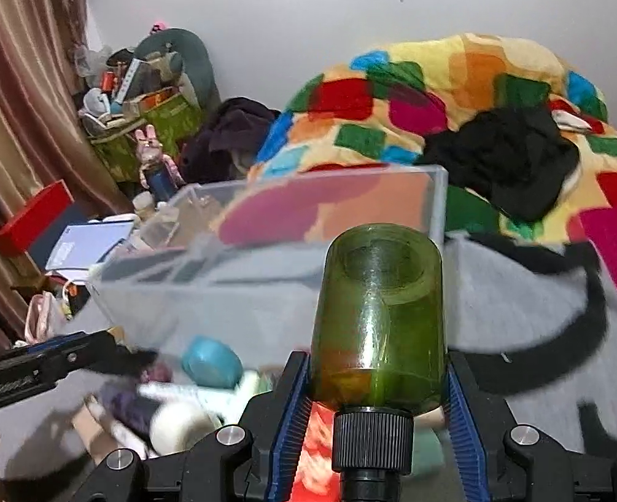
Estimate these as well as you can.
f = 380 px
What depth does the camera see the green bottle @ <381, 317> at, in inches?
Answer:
4.1 inches
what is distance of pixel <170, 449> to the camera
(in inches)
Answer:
7.0 inches
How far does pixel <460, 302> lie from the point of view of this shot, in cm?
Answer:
25.7 centimetres
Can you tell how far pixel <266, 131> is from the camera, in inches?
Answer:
40.6 inches
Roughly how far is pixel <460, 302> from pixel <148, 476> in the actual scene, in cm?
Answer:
23.9 centimetres
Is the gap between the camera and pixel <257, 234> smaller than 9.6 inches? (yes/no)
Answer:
No
